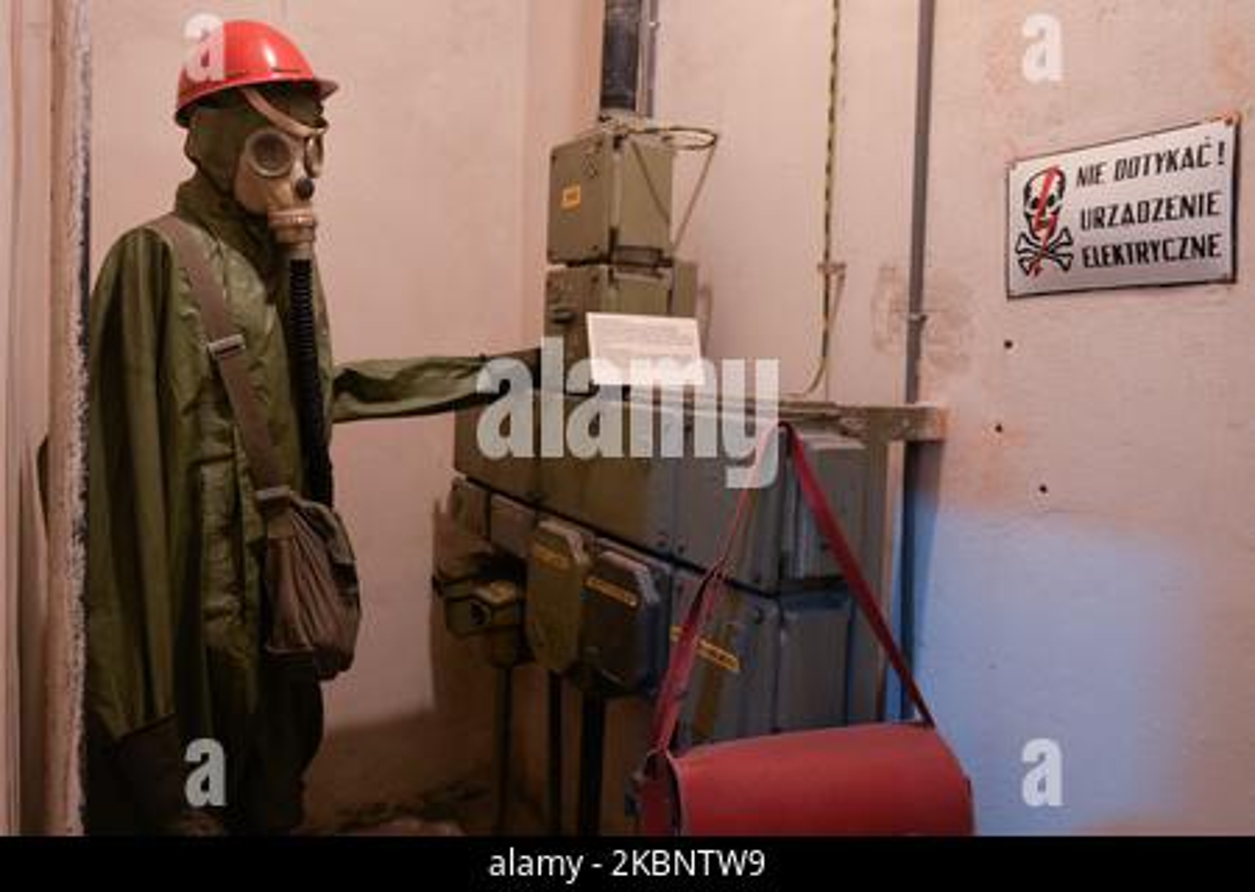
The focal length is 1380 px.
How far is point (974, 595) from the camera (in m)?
1.824
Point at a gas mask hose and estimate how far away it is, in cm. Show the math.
Location: (308, 380)
Edge pixels: (297, 252), (324, 503)
Apparent size = sqrt((324 - 297)^2 + (503 - 252)^2) = 252 px
Actual size ≈ 38.3 cm
Depth = focal length * actual size / apparent size = 1380 * 38.3 / 252 = 209.7 cm
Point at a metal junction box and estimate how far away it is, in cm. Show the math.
Location: (690, 489)
Edge pixels: (455, 450), (874, 522)
Apparent size = sqrt((874 - 455)^2 + (522 - 450)^2) = 425 px
Actual size ≈ 59.3 cm
Depth = focal length * actual size / apparent size = 1380 * 59.3 / 425 = 192.6 cm
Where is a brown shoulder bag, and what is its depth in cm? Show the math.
Location: (288, 517)
Edge pixels: (171, 216), (338, 673)
Apparent size = sqrt((338 - 171)^2 + (673 - 216)^2) = 487 px
Actual size ≈ 70.9 cm
Depth = focal length * actual size / apparent size = 1380 * 70.9 / 487 = 200.9 cm
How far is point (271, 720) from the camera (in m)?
2.099
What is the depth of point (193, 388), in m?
1.950
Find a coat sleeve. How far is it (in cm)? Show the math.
Location: (126, 497)
Edge pixels: (126, 737), (138, 229)
Apparent size = sqrt((138 - 126)^2 + (737 - 229)^2) = 508 px
Actual size ≈ 70.8 cm
Depth = focal length * actual size / apparent size = 1380 * 70.8 / 508 = 192.3 cm
